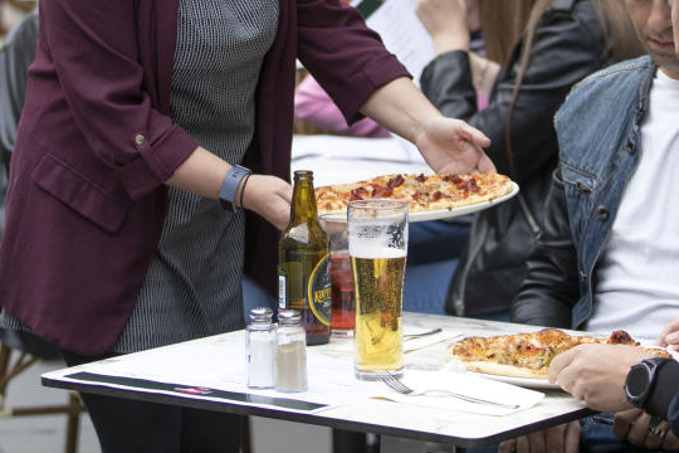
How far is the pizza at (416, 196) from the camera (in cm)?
589.9
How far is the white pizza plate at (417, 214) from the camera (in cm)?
546.8
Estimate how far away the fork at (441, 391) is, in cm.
479.9
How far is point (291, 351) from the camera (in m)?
4.77
